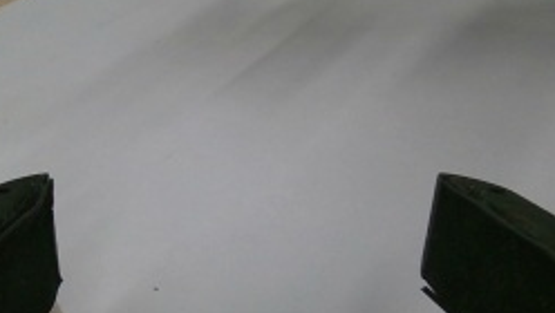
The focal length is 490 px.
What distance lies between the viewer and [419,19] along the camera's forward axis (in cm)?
34.3

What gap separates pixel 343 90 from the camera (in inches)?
10.82

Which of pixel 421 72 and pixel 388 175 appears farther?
pixel 421 72

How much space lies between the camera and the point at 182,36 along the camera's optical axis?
346 mm

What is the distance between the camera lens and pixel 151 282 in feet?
0.569

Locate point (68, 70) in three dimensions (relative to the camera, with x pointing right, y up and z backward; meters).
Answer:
(-0.141, 0.058, -0.316)

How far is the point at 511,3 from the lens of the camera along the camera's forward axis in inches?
13.85

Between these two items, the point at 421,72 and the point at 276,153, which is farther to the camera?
the point at 421,72

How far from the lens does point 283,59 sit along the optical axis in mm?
307

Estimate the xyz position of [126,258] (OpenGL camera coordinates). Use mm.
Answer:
(-60, -40, -183)

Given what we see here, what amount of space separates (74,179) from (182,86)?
93mm

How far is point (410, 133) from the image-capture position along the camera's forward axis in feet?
0.792

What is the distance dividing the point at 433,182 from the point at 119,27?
0.264 metres

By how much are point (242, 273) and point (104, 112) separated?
0.477 ft

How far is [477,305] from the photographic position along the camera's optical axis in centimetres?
8.9

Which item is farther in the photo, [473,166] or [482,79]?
[482,79]

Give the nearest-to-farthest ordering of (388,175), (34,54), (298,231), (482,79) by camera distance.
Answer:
(298,231) → (388,175) → (482,79) → (34,54)

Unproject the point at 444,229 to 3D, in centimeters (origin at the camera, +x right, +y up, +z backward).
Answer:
(3.2, -1.4, -9.8)

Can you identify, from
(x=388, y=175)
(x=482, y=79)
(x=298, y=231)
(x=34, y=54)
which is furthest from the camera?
(x=34, y=54)

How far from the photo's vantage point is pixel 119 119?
26.4 centimetres

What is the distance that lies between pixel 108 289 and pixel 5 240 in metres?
0.107

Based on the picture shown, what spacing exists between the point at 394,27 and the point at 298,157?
0.482ft

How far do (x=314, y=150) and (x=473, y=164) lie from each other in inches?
2.65
